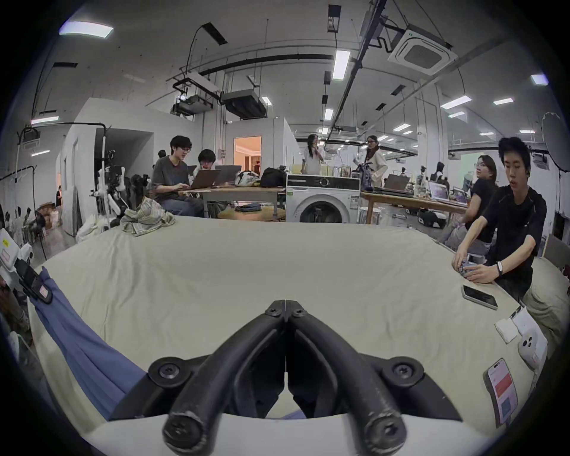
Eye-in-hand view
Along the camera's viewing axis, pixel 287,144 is 6.07 m out.
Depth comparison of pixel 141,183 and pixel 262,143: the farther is pixel 262,143.
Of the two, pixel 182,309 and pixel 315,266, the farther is pixel 315,266.
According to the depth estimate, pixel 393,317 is 0.27 m from the camera.
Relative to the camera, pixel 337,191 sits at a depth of 1.23 m.
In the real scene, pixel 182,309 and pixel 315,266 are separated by 0.37 m, point to point.
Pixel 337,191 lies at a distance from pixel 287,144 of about 5.70 m.
